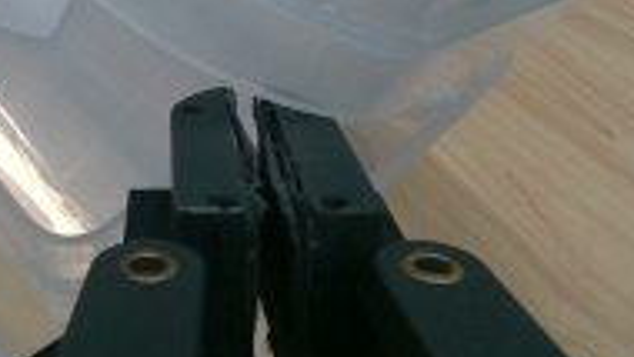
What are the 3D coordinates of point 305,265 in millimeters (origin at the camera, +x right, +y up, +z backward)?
(-2, -10, -84)

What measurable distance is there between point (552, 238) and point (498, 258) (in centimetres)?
2.8

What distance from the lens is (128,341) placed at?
63mm

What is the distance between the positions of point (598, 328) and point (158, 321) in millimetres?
279

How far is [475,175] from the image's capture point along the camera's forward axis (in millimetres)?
333

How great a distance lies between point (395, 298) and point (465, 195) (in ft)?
0.850

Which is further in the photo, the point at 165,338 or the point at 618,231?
the point at 618,231

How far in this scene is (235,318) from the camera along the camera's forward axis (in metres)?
0.084

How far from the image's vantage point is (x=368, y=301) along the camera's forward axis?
0.079 meters

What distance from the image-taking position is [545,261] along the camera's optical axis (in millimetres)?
321

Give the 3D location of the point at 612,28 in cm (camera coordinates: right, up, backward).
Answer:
(15.0, 7.9, -40.1)

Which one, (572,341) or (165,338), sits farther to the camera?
(572,341)

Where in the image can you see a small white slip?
[31,8]

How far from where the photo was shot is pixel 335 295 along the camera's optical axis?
8.4 centimetres

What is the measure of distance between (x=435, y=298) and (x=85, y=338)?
3.3 cm

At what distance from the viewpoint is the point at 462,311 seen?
2.83 inches

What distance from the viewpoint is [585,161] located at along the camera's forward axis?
353mm

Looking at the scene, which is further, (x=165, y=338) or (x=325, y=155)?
(x=325, y=155)
